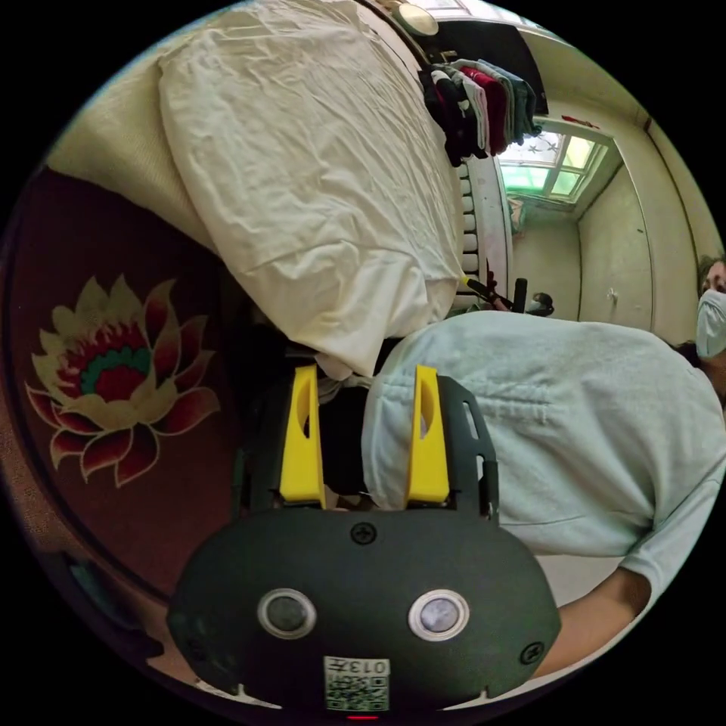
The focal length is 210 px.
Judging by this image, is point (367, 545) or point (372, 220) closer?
point (367, 545)

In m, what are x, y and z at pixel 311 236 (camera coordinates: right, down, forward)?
(-0.034, -0.081, 0.112)

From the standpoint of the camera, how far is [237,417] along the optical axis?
16.9cm

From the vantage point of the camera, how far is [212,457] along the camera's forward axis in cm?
14.1

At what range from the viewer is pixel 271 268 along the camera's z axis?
94 mm

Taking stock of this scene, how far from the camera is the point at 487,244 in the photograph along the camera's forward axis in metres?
1.008

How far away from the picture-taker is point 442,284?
1.317ft

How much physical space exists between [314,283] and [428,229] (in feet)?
0.954

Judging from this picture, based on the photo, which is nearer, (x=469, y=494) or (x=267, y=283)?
(x=469, y=494)

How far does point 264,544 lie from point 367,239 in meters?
0.198

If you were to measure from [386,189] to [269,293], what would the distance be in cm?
18.1

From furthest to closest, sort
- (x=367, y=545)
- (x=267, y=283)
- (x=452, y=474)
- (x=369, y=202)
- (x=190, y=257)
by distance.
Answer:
(x=369, y=202)
(x=190, y=257)
(x=267, y=283)
(x=452, y=474)
(x=367, y=545)

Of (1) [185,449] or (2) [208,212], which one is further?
(1) [185,449]

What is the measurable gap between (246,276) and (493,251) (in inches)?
54.64

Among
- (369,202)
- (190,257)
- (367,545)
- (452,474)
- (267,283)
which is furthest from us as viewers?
(369,202)

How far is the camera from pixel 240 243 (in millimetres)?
79

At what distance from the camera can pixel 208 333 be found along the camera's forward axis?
0.145m

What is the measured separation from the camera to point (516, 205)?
7.556 feet

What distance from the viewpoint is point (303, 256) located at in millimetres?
109

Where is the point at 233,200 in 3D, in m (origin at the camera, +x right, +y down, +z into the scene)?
(-0.062, -0.078, 0.068)

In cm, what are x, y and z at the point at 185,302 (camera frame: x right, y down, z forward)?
(-13.8, -5.0, 12.1)

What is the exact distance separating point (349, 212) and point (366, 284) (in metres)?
0.060
